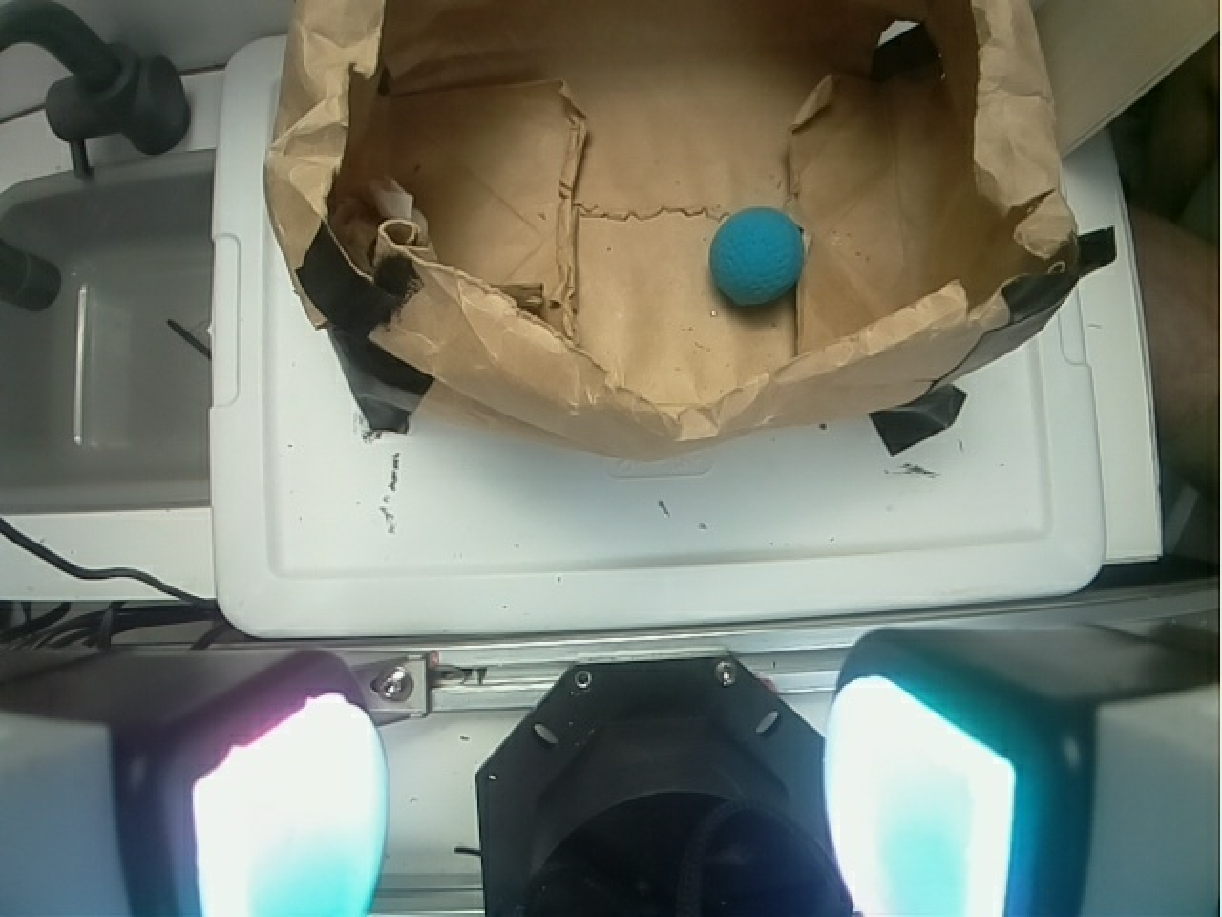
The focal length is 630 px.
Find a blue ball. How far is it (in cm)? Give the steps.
Position in the image: (757, 253)
Opposite edges: (757, 209), (757, 304)
Span in pixels = 304 - 209 = 95 px
True span: about 4.0 cm
Distance from the camera = focal length * true span / span in pixels = 630 * 4.0 / 95 = 26.5 cm
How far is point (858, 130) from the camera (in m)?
0.284
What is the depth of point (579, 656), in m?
0.283
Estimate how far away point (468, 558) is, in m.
0.286
